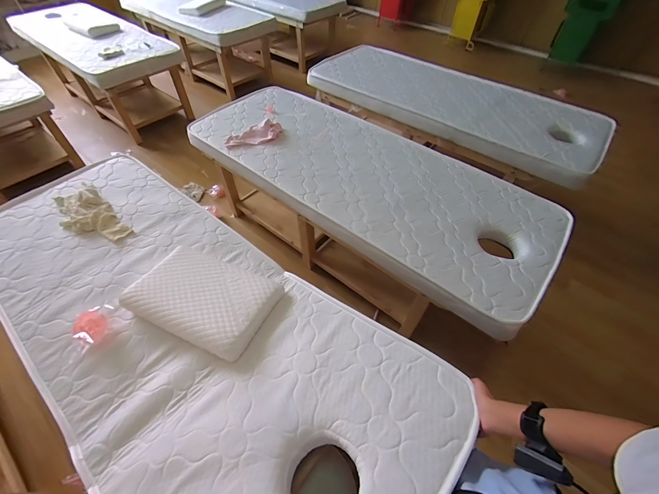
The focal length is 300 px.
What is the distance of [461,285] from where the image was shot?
106.0 cm

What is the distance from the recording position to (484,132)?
5.744ft

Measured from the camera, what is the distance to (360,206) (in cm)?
128.0

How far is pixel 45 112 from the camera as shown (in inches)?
80.02

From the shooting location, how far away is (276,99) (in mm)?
1877

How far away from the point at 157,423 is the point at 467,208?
133.7cm

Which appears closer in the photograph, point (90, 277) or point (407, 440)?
point (407, 440)

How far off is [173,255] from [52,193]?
0.770 meters

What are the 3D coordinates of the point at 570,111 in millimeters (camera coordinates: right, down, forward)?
(1711, -962, 2104)

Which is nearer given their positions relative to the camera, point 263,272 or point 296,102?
point 263,272

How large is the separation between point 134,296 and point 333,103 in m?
1.967

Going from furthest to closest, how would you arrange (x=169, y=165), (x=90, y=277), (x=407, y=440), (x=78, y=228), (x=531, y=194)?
1. (x=169, y=165)
2. (x=531, y=194)
3. (x=78, y=228)
4. (x=90, y=277)
5. (x=407, y=440)

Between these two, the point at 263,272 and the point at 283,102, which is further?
the point at 283,102

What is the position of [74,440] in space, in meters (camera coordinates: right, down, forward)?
(-0.632, 0.479, 0.735)

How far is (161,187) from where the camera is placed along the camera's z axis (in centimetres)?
133.0

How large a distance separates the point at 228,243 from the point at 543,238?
4.203ft

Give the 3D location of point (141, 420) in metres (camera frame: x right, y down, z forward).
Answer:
(-0.469, 0.432, 0.740)

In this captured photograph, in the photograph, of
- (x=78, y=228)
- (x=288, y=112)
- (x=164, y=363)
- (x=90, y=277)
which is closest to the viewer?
(x=164, y=363)

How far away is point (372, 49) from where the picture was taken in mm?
2419

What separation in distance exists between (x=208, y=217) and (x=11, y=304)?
2.176 feet

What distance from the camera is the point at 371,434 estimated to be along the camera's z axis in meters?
0.609

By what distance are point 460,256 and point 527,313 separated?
0.941 ft

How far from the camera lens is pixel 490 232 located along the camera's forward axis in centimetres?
128.7
